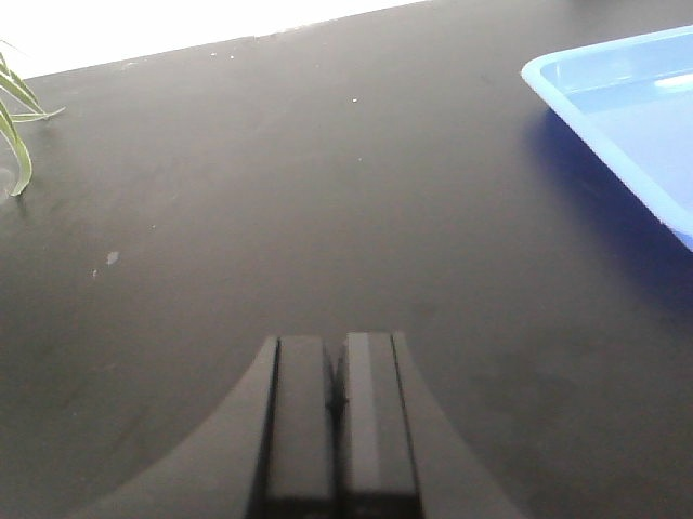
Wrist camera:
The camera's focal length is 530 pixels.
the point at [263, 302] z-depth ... 32.0 centimetres
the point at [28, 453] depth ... 26.4 centimetres
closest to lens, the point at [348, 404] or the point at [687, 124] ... the point at [348, 404]
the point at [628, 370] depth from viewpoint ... 24.0 centimetres
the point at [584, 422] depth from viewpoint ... 22.5 centimetres
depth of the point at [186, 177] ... 46.2 centimetres
